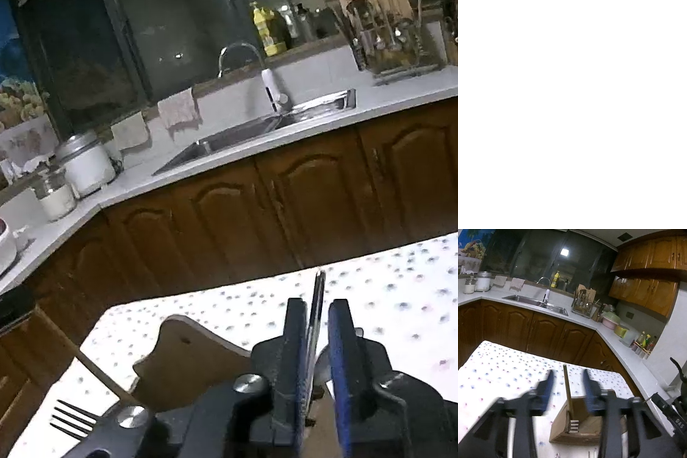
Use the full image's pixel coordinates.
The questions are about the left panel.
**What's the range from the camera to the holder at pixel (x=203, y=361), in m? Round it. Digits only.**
0.2

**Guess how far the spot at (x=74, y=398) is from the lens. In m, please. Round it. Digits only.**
0.5

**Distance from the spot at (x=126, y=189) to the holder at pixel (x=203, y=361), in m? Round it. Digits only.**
1.4

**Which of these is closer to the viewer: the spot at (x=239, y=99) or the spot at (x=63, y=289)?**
spot at (x=63, y=289)

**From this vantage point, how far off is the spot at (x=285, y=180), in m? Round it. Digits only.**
1.2

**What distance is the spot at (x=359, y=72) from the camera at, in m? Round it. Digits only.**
1.5

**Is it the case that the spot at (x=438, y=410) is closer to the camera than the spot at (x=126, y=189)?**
Yes.

